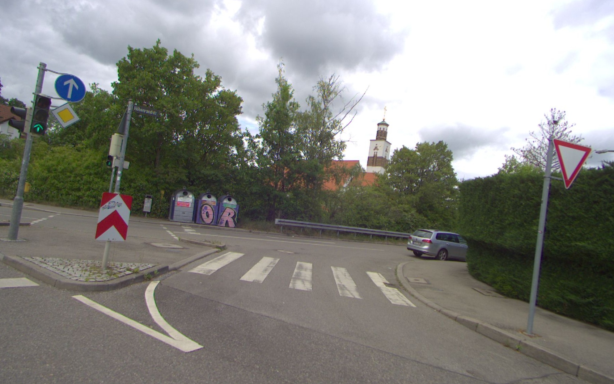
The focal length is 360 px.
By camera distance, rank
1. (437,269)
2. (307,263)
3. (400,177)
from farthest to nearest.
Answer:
(400,177) > (437,269) > (307,263)

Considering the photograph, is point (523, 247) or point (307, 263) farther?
point (307, 263)

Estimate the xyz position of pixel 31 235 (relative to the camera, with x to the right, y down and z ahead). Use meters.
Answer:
(-6.65, 1.02, 8.48)

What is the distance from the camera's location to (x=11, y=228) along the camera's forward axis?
9156 millimetres

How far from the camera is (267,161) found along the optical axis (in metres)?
20.6

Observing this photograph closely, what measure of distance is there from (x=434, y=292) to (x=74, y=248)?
829cm

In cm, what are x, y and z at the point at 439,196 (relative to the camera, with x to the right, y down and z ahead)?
(1180, 42, 3193)

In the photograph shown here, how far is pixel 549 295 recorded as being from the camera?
776 cm

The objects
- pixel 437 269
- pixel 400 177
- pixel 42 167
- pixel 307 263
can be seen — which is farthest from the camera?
pixel 400 177

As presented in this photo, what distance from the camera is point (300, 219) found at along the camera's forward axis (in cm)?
2148

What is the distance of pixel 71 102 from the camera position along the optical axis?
7.98m

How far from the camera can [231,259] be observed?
981 centimetres

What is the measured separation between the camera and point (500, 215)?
9.21 meters

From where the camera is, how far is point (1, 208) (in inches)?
578

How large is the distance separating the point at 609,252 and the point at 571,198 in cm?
122

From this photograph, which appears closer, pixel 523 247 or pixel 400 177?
pixel 523 247

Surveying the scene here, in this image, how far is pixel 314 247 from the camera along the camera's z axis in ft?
52.8

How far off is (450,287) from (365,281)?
89.2 inches

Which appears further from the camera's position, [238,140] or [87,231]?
[238,140]

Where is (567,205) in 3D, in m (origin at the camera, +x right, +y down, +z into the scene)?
(5.25, 0.26, 7.27)

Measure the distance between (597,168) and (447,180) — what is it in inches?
829

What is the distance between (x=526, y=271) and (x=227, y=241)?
391 inches

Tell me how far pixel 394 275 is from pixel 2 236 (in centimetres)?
1017
